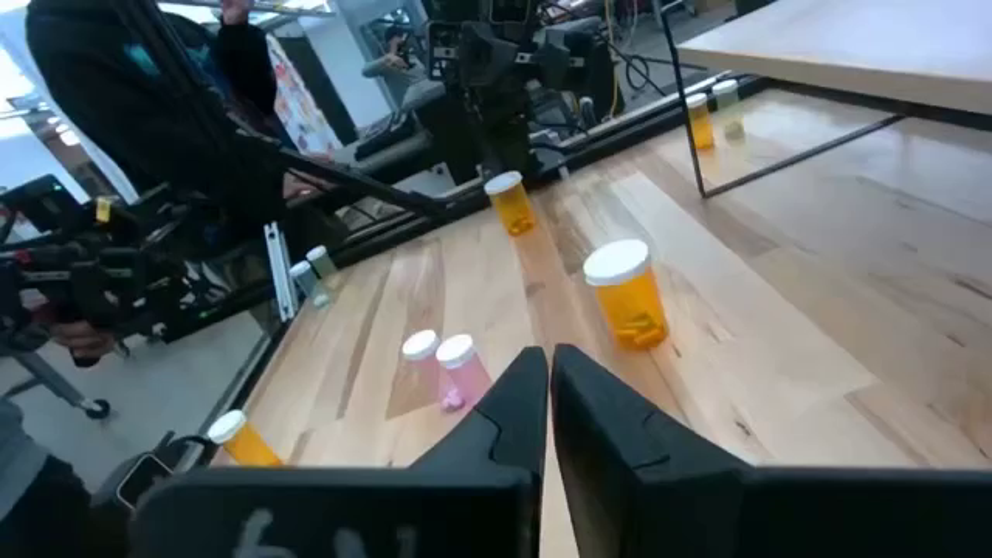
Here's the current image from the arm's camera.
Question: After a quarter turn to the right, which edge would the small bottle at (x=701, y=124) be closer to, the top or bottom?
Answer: bottom

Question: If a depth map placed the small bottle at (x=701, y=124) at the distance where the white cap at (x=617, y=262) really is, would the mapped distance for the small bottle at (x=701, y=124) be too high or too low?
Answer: too low

